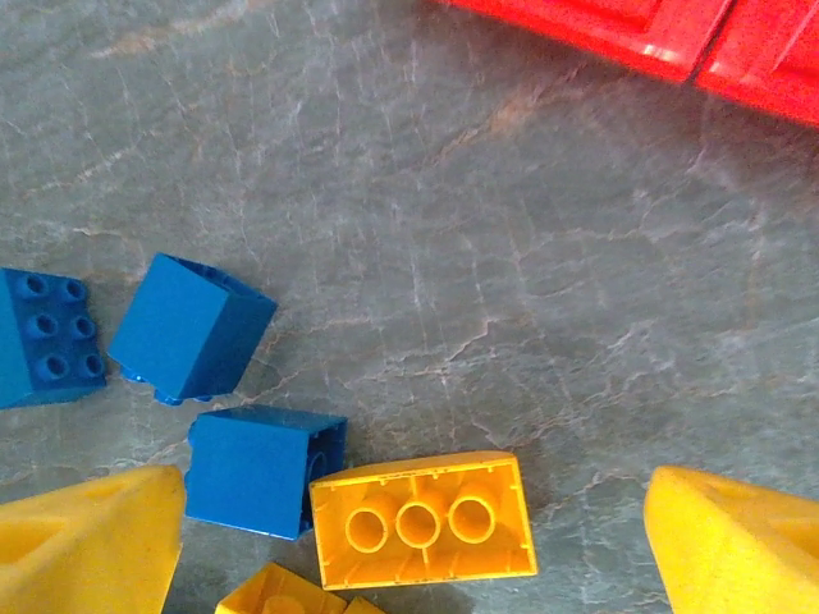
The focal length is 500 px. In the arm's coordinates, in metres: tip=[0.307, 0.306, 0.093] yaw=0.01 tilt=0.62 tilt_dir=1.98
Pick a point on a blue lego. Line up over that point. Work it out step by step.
Blue lego: pixel (192, 329)
Going straight down, the gripper lands at: (476, 434)
Offset right in the picture ≈ -0.084 m
Offset up in the picture ≈ 0.034 m
Picture right, in the arm's axes = (cos(yaw), sin(yaw)) = (cos(0.01), sin(0.01)) = (1.000, 0.010)
Picture up, in the arm's axes = (-sin(yaw), cos(yaw)) = (-0.010, 1.000)
Move = offset right × picture right + offset up × picture up = -0.084 × (1.000, 0.010) + 0.034 × (-0.010, 1.000) = (-0.084, 0.033) m
Goal = tip + move = (0.307, 0.306) + (-0.084, 0.033) = (0.223, 0.339) m
Length of the move = √((-0.084)² + 0.033²) = 0.090 m
Lined up before the move (within 0.02 m)? 0.090 ≥ 0.02, so no
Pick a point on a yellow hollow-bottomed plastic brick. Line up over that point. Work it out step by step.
Yellow hollow-bottomed plastic brick: pixel (439, 518)
Going straight down, the gripper lands at: (476, 434)
Offset right in the picture ≈ -0.007 m
Offset up in the picture ≈ -0.021 m
Picture right, in the arm's axes = (cos(yaw), sin(yaw)) = (cos(0.01), sin(0.01)) = (1.000, 0.010)
Picture up, in the arm's axes = (-sin(yaw), cos(yaw)) = (-0.010, 1.000)
Move = offset right × picture right + offset up × picture up = -0.007 × (1.000, 0.010) + (-0.021) × (-0.010, 1.000) = (-0.007, -0.021) m
Goal = tip + move = (0.307, 0.306) + (-0.007, -0.021) = (0.300, 0.285) m
Length of the move = √((-0.007)² + (-0.021)²) = 0.022 m
Lined up before the move (within 0.02 m)? 0.022 ≥ 0.02, so no
